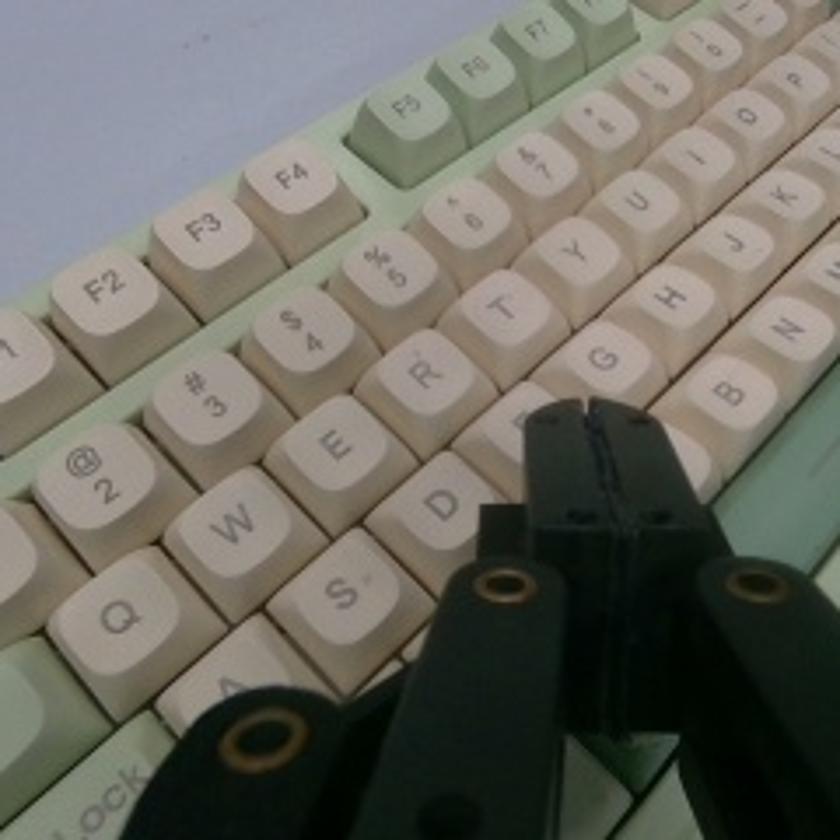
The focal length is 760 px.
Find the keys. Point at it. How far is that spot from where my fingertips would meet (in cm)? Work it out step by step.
Where the fingertips would meet: at (569, 471), depth ≈ 11.4 cm
Keys: at (428, 383), depth ≈ 12.5 cm
Forward = object depth − fingertip depth = 12.5 − 11.4 = 1.1 cm
Right of the fingertips ≈ -2.2 cm
Down from the fingertips ≈ -1.4 cm
Distance = √(forward² + right² + down²) = √(1.1² + (-2.2)² + (-1.4)²) = 2.8 cm
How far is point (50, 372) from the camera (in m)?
0.117
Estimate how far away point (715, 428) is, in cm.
12.3
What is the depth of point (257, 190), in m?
0.136
